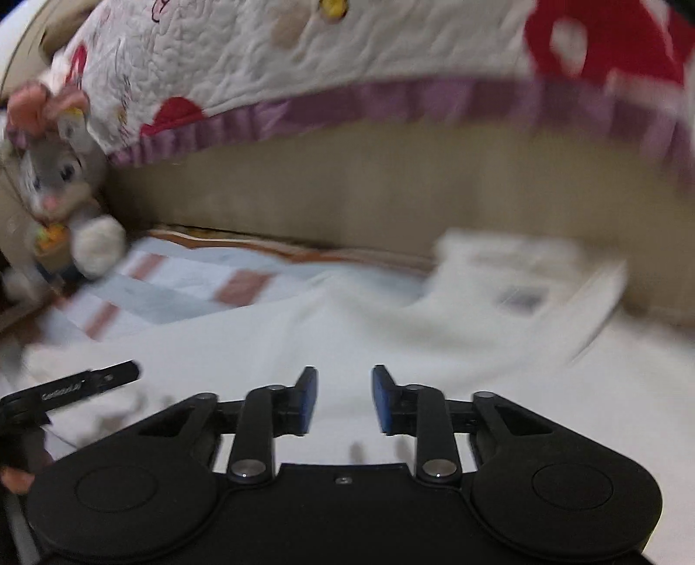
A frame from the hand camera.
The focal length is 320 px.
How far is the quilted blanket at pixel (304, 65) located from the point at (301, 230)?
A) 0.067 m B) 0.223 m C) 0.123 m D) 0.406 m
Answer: B
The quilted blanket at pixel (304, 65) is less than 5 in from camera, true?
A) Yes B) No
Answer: B
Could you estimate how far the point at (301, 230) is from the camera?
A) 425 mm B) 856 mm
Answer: A
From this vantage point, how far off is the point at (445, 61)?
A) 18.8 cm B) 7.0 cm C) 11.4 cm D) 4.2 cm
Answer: A
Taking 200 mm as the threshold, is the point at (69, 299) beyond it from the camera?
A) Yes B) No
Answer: A
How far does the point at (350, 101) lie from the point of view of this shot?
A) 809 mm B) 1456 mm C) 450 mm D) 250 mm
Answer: D
